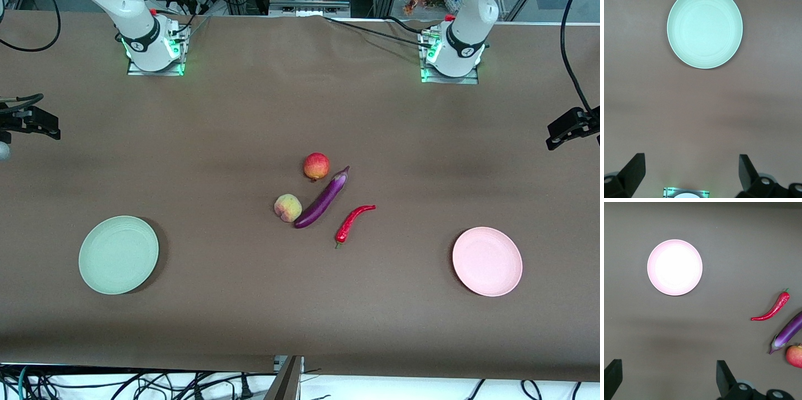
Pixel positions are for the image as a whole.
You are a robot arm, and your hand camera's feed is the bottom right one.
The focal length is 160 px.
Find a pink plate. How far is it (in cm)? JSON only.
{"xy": [675, 267], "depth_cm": 58.4}
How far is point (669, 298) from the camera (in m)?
0.60
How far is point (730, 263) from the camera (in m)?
0.59
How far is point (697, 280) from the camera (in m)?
0.57
